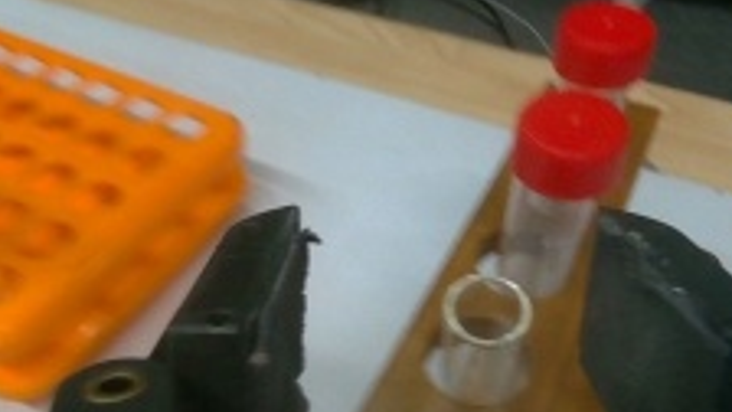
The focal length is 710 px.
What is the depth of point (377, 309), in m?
0.267
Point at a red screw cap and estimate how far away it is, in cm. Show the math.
Location: (602, 47)
Edge pixels: (556, 32), (651, 56)
Size in pixels = sqrt((651 - 556)^2 + (56 - 32)^2) = 98 px
True size ≈ 2.1 cm
Distance = focal length * true size / size in pixels = 710 * 2.1 / 98 = 15.2 cm
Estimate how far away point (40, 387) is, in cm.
22.8
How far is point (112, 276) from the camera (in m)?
0.239
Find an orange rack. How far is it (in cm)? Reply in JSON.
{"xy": [83, 165], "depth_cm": 25.6}
